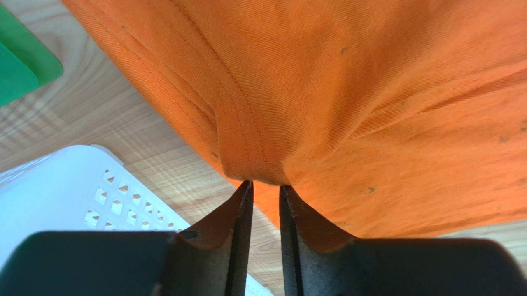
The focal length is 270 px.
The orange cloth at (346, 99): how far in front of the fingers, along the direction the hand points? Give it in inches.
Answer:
0.8 inches.
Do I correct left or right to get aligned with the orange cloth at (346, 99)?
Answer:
Right.
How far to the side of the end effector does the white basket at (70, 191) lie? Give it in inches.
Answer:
Left: 3.5 inches.
